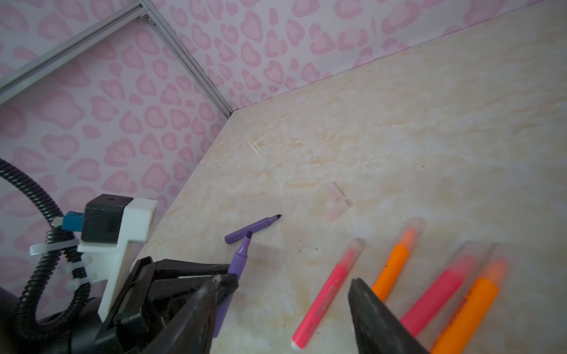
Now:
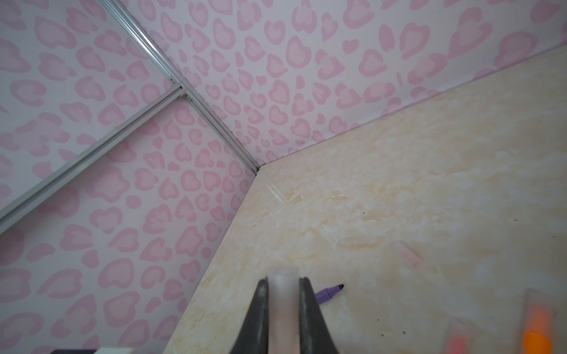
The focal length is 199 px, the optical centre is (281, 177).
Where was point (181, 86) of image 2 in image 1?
[140, 4]
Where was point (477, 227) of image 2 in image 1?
[393, 171]
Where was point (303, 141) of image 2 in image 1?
[276, 87]
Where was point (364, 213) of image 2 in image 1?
[312, 158]
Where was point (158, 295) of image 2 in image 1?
hidden
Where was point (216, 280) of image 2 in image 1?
[179, 212]
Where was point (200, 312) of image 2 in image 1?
[162, 237]
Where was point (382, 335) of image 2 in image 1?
[300, 251]
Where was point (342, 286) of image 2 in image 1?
[279, 216]
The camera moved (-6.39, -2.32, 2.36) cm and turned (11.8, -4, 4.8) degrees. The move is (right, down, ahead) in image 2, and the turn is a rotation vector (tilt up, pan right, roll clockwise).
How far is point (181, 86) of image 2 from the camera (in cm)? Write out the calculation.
Same point in image 1: (140, 4)
Lens distortion: small, but non-square pixels can throw off triangulation
Depth by eye ≈ 68.8 cm
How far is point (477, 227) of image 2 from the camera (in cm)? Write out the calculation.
Same point in image 1: (393, 171)
Lens distortion: small
With the camera's turn undone = (393, 171) rotated by (-11.8, 4, -4.8) degrees = (414, 202)
Disparity in x = 414 - 477 = -63 px
Pixels from centre = 414 - 281 = 133 px
Depth = (focal length × move right - pixels from centre × move ahead) / disparity = (199 × (-6.39) - 133 × 2.36) / (-63) = (-1271.61 - 313.88) / (-63) = -1585.49 / (-63) = 25.2 cm
